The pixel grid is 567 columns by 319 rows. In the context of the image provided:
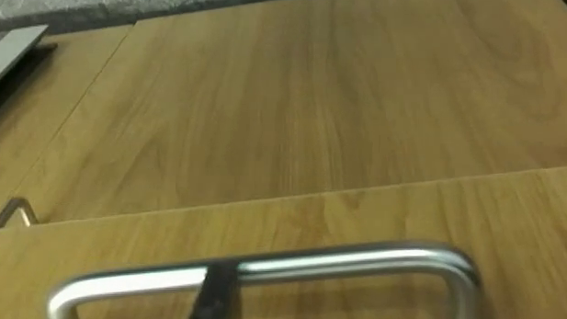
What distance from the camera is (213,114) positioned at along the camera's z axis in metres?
0.544

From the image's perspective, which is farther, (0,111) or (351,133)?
(0,111)

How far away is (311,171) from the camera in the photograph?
0.446m

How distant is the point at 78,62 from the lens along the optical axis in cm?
70.2

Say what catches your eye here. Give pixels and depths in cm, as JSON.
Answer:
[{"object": "cabinet door", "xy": [333, 107], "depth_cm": 52.1}]

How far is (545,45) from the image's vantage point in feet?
1.811

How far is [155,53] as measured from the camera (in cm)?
69.1

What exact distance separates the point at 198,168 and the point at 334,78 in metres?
0.159

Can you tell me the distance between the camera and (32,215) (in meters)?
0.433

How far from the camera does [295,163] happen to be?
45.9 cm

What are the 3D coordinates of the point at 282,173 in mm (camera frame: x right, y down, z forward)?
(-1, 9, 450)

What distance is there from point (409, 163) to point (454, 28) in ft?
0.771

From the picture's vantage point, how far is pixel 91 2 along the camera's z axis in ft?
3.098

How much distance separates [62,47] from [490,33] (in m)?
0.459

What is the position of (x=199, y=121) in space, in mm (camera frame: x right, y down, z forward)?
(-66, -29, 534)

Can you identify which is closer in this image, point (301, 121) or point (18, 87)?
point (301, 121)

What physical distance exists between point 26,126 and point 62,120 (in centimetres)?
3.1

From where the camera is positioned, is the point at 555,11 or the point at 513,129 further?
the point at 555,11
